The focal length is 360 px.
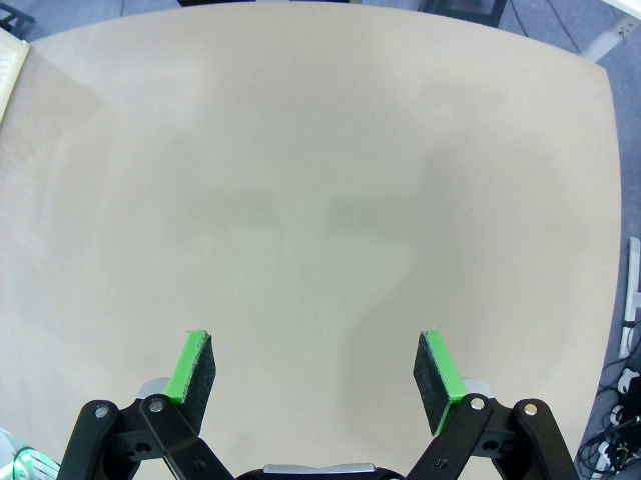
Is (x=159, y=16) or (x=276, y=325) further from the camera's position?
(x=159, y=16)

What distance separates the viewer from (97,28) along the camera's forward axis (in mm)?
352

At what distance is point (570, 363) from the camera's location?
0.300m

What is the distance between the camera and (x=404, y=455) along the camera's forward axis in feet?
1.011

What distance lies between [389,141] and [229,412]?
299mm

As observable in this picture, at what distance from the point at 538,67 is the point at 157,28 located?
17.22 inches

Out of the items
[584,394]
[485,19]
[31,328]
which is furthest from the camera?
[485,19]

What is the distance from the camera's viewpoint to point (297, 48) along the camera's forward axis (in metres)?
0.331

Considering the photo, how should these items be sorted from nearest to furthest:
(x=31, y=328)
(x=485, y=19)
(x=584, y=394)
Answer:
(x=584, y=394)
(x=31, y=328)
(x=485, y=19)

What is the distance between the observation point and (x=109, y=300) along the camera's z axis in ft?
1.095

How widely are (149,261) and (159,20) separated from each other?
288 mm

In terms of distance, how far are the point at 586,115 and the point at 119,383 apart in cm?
58.9

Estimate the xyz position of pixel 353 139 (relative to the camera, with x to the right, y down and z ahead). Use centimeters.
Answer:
(2.8, -10.0, 32.3)

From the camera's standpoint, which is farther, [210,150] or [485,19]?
[485,19]

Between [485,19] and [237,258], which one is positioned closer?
[237,258]

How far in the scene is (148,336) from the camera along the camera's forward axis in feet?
1.079

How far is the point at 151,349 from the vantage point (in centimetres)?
32.8

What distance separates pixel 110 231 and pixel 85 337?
0.124 metres

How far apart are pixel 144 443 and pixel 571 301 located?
37.2 centimetres

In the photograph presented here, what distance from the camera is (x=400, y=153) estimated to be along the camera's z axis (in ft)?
1.049

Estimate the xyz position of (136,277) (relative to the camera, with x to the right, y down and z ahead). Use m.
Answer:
(-0.187, 0.030, 0.332)

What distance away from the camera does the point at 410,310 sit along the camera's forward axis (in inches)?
12.35

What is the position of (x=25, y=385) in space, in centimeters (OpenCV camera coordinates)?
(-39.6, 18.4, 34.1)
